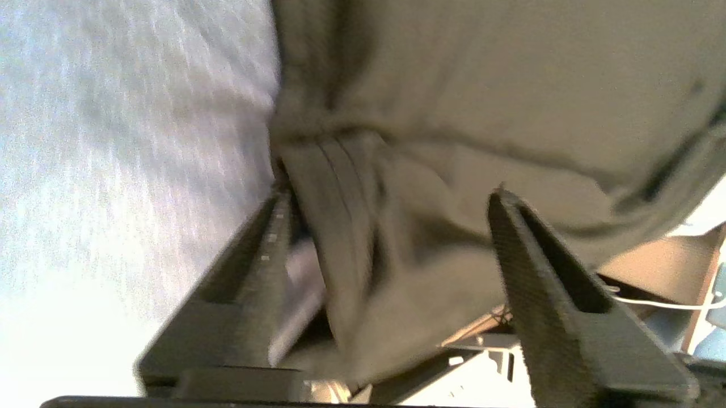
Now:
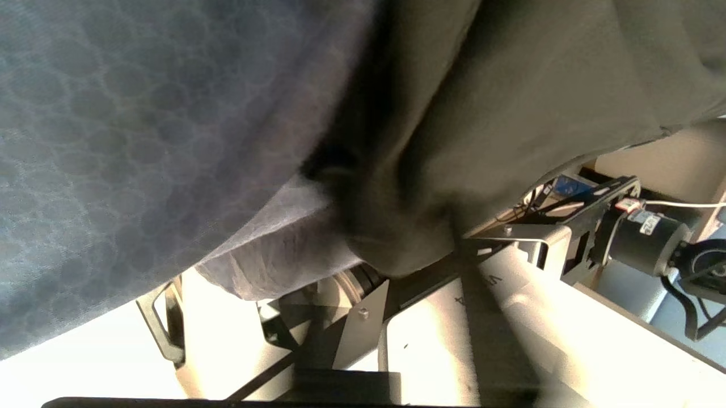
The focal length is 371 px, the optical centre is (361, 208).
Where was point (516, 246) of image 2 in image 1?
[486, 355]
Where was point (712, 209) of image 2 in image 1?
[698, 312]
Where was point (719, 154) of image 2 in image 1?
[696, 258]
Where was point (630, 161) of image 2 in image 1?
[617, 260]
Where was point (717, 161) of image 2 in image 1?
[695, 264]
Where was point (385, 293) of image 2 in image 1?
[369, 396]
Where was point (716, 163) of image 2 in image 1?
[694, 266]
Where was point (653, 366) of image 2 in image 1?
out of view
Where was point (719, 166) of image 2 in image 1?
[698, 268]
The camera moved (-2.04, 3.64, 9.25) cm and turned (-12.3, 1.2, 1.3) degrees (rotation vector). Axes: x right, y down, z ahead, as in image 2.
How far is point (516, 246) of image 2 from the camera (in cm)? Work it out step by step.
Same point in image 1: (486, 355)
Lens distortion: small
Without the rotation = (486, 355) rotated by (12.3, -1.2, -1.3) degrees = (473, 266)
Parallax in x = 473 - 516 = -43 px
Pixels from centre = 473 - 361 = 112 px
Depth = (focal length * move right - pixels from centre * move ahead) / parallax = (371 * (-2.04) - 112 * 9.25) / (-43) = (-756.84 - 1036) / (-43) = -1792.84 / (-43) = 41.7 cm
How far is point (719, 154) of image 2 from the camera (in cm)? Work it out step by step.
Same point in image 1: (696, 258)
Lens distortion: small
Without the rotation = (696, 258) rotated by (12.3, -1.2, -1.3) degrees = (681, 170)
Parallax in x = 681 - 719 = -38 px
Pixels from centre = 681 - 361 = 320 px
Depth = (focal length * move right - pixels from centre * move ahead) / parallax = (371 * (-2.04) - 320 * 9.25) / (-38) = (-756.84 - 2960) / (-38) = -3716.84 / (-38) = 97.8 cm
